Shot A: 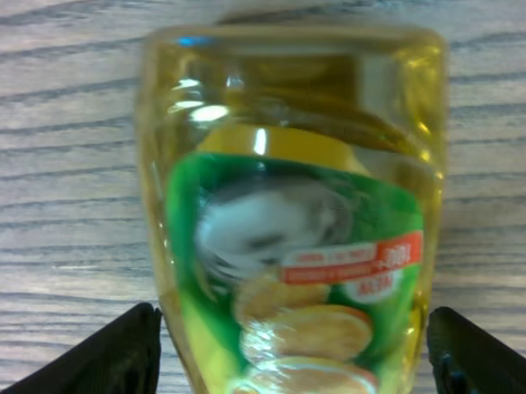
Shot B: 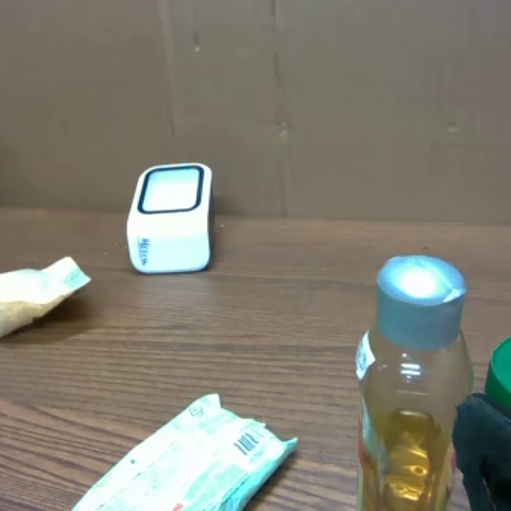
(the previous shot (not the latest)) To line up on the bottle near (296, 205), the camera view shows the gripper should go up.
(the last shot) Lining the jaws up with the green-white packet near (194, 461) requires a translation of 0.016m left and 0.165m down.
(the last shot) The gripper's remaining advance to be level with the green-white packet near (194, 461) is 0.132m.
